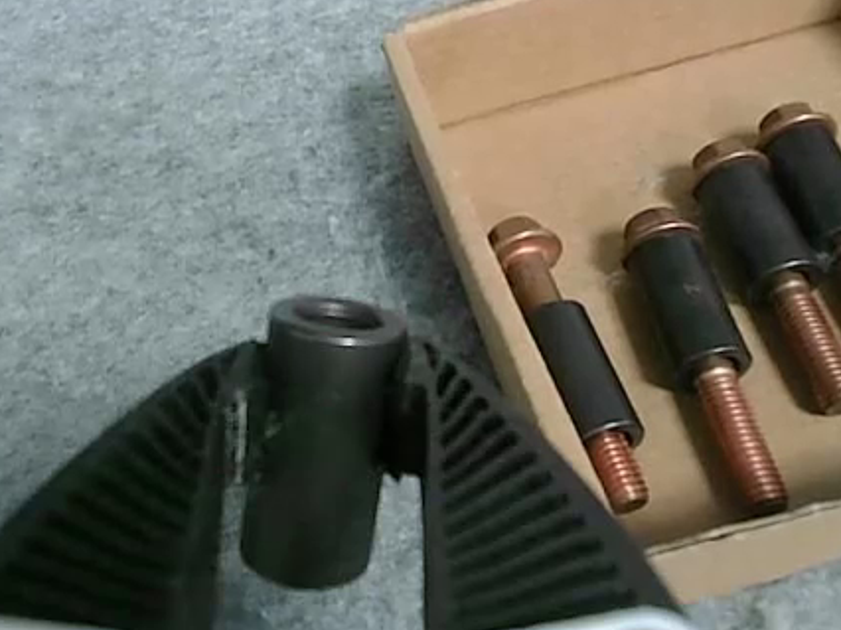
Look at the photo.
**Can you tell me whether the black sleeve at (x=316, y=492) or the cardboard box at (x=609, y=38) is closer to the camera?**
The black sleeve.

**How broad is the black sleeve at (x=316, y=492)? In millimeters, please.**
21 mm.

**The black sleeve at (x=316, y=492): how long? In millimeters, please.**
40 mm.

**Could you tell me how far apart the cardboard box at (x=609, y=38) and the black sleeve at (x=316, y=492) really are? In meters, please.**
0.183 m.

